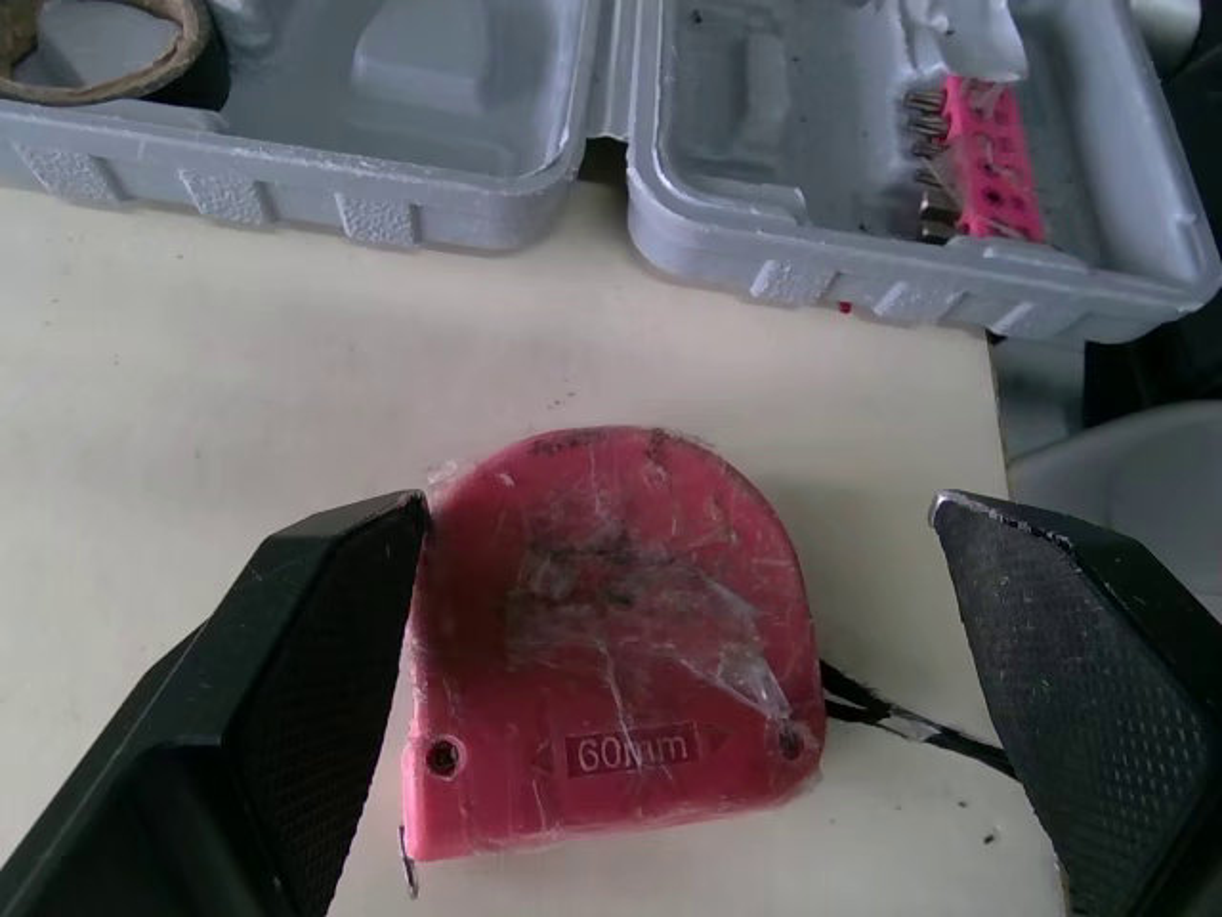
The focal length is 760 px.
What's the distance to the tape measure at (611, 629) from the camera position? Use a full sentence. The range from the camera to the tape measure at (611, 629) is 0.099 m.
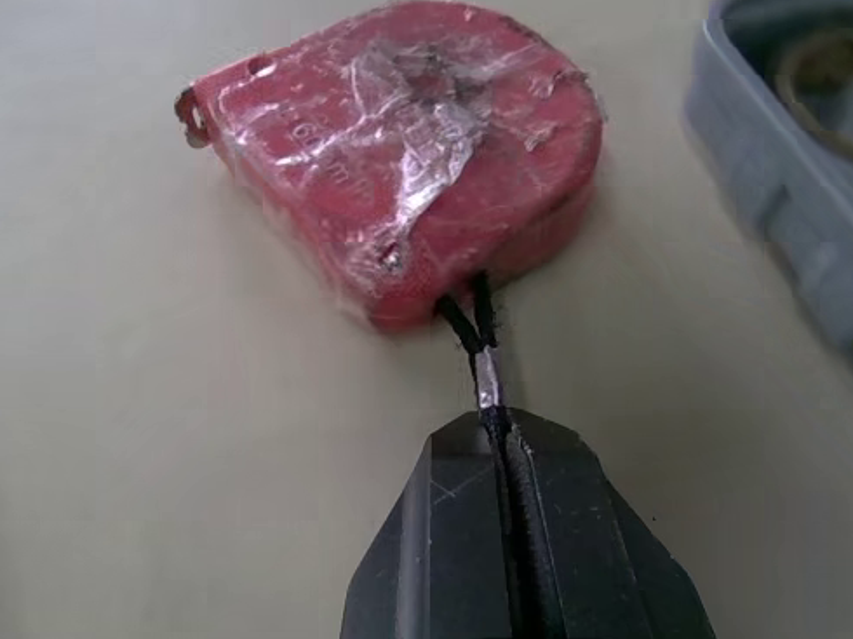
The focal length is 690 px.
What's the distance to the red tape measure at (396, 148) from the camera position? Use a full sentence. The range from the camera to the red tape measure at (396, 148) is 0.107 m.
